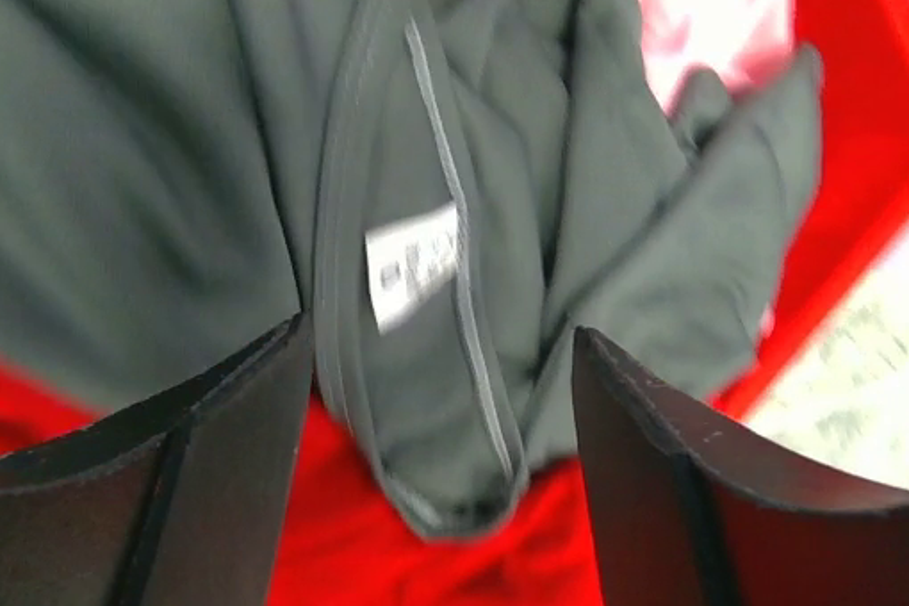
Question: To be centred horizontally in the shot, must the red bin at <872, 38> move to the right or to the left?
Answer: left

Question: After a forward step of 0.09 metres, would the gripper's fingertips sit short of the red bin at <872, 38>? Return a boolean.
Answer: true

